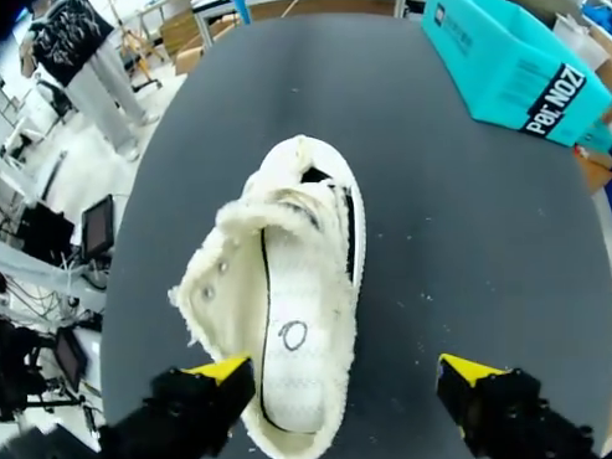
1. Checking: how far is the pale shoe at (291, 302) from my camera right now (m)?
Somewhere near 0.207m.
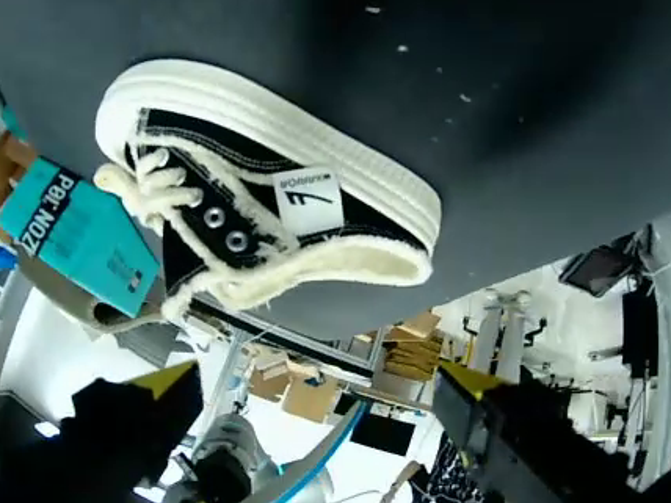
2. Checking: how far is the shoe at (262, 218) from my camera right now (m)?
Somewhere near 0.164m.
